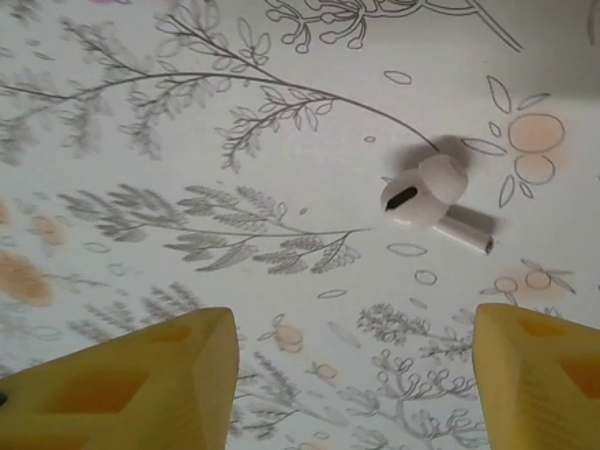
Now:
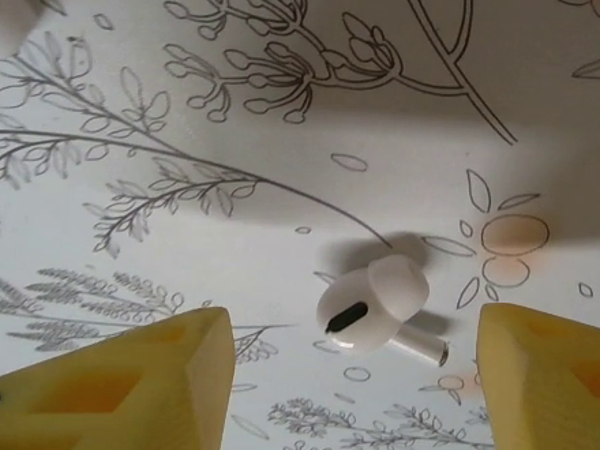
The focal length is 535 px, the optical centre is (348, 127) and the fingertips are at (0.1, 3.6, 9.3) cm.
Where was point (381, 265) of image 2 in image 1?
[427, 161]
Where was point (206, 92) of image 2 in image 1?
[294, 30]
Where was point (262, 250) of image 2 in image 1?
[341, 159]
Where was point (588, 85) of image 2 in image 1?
out of view
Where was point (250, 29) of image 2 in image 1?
out of view
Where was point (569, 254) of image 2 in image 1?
[585, 149]
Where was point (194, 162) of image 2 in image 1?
[288, 87]
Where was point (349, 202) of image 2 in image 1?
[401, 112]
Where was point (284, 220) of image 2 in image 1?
[355, 131]
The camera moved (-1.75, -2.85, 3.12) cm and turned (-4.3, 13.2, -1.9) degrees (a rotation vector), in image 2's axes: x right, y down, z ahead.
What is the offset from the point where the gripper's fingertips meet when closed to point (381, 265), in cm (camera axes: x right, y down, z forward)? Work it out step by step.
Match in image 1: (427, 161)
Lens distortion: small
Corrected for the turn = (427, 161) rotated by (4.3, -13.2, 1.9) degrees = (303, 121)
Parallax in y = 121 - 265 = -144 px
Pixels from centre = 121 - 127 = -6 px
Depth = (focal length · move down - pixels from centre · move ahead) / parallax = (535 · (-2.85) - (-6) · 3.12) / (-144) = (-1524.75 - (-18.72)) / (-144) = -1506.03 / (-144) = 10.5 cm
Right of the camera = (x - centre x) · depth / focal length = (381 - 348) · 10.5 / 535 = 0.6 cm
Down from the camera = (y - centre y) · depth / focal length = (265 - 127) · 10.5 / 535 = 2.7 cm
From the fingertips = (right, down, depth) - fingertips = (0.6, 2.7, 10.5) - (0.1, 3.6, 9.3) = (0.5, -0.9, 1.2) cm
Is that point where the fingertips would close? maybe
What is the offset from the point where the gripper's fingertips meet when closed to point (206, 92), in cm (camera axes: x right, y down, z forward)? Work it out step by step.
Match in image 1: (294, 30)
Lens distortion: small
Corrected for the turn = (294, 30) rotated by (4.3, -13.2, 1.9) degrees = (166, -23)
Parallax in y = -23 - 92 = -115 px
Pixels from centre = -23 - 127 = -150 px
Depth = (focal length · move down - pixels from centre · move ahead) / parallax = (535 · (-2.85) - (-150) · 3.12) / (-115) = (-1524.75 - (-468)) / (-115) = -1056.75 / (-115) = 9.2 cm
Right of the camera = (x - centre x) · depth / focal length = (206 - 348) · 9.2 / 535 = -2.4 cm
Down from the camera = (y - centre y) · depth / focal length = (92 - 127) · 9.2 / 535 = -0.6 cm
From the fingertips = (right, down, depth) - fingertips = (-2.4, -0.6, 9.2) - (0.1, 3.6, 9.3) = (-2.5, -4.2, -0.1) cm
Is that point where the fingertips would close? no
